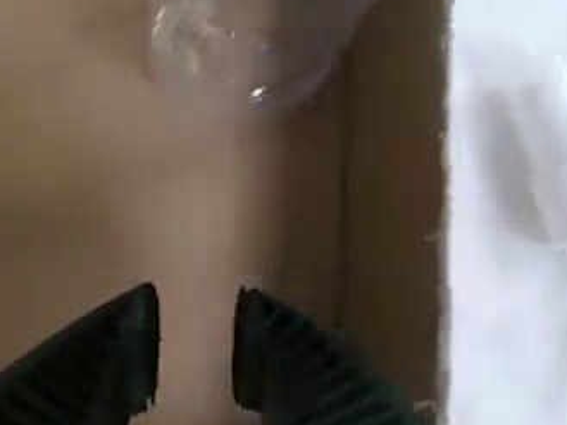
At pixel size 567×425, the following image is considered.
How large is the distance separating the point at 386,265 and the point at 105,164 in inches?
2.64

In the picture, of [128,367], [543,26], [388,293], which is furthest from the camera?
[543,26]

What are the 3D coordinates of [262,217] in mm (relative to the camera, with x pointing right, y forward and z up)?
(-5, 178, -1)

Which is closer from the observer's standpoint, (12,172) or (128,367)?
(128,367)

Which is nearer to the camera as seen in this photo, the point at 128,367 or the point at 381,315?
the point at 128,367

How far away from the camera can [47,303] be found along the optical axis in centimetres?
16.8

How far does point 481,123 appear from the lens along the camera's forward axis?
0.19 m

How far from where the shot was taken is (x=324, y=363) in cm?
11.6

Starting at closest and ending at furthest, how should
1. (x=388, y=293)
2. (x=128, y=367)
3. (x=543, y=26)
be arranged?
1. (x=128, y=367)
2. (x=388, y=293)
3. (x=543, y=26)

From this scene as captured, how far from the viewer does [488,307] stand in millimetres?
184

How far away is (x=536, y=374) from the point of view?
18.4 cm

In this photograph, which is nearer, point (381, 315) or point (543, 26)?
point (381, 315)

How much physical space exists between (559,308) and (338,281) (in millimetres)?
52

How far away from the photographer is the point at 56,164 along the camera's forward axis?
17.2 centimetres

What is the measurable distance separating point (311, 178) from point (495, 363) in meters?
0.06

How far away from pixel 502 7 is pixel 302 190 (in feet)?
0.23

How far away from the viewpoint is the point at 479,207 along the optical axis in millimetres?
187

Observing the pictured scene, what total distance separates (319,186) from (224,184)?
22mm

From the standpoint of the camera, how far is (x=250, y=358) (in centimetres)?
12.3

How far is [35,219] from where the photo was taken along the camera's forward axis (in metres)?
0.17

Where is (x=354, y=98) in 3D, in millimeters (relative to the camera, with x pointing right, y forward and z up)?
(16, 178, 26)

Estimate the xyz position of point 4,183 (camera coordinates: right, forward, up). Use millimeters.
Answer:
(-63, 170, 7)

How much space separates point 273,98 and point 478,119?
52 millimetres
